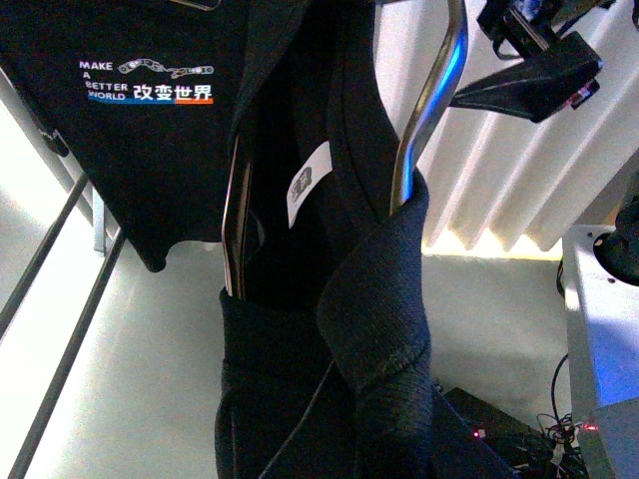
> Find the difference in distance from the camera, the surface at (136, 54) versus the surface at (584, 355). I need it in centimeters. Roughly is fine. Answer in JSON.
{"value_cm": 30}
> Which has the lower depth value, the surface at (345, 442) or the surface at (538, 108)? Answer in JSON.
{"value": "surface at (345, 442)"}
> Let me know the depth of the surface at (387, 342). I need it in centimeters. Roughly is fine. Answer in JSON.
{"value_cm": 7}
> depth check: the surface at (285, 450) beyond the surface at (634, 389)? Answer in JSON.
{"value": false}
